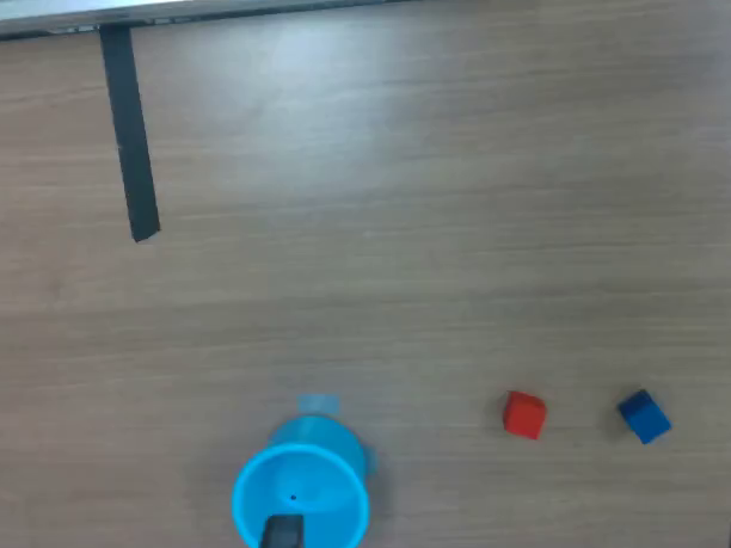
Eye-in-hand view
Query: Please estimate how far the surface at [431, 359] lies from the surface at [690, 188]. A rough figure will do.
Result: 0.23 meters
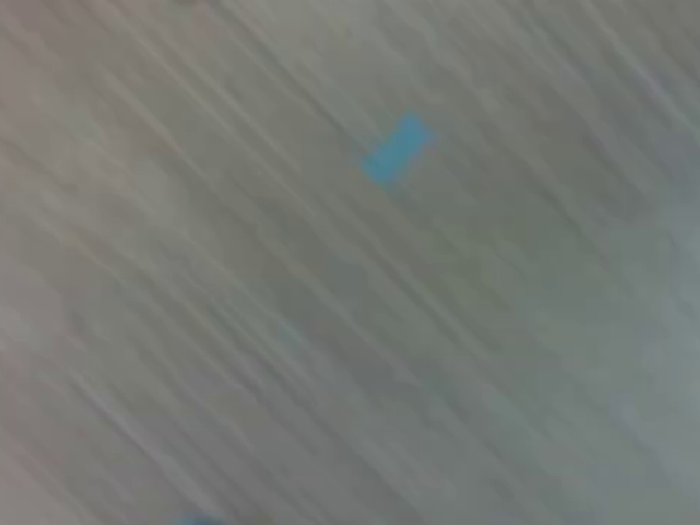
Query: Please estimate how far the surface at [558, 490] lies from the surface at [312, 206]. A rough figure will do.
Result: 0.13 meters
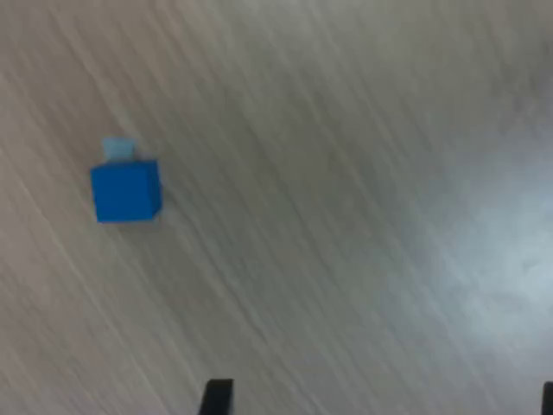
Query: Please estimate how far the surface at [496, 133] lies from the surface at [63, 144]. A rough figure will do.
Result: 0.21 meters
